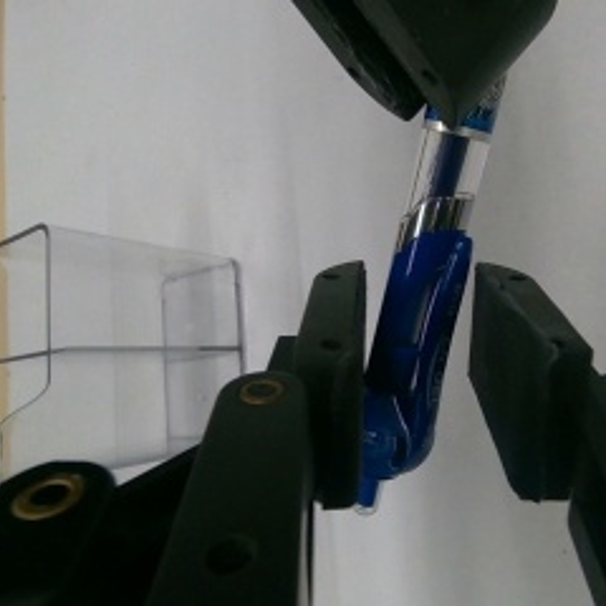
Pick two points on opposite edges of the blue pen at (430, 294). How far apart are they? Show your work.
Real span ≈ 1.2 cm
Opposite edges: (386, 285), (460, 301)
Span in the image = √((460 - 386)² + (301 - 285)²) = 76 px
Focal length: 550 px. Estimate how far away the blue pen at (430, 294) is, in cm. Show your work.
Depth = focal length × real span / span in the image = 550 × 1.2 / 76 = 8.7 cm
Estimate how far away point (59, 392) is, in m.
0.178
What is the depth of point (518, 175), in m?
0.186
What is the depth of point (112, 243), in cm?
20.4
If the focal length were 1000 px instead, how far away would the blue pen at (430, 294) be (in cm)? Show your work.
Depth = focal length × real span / span in the image = 1000 × 1.2 / 76 = 15.8 cm
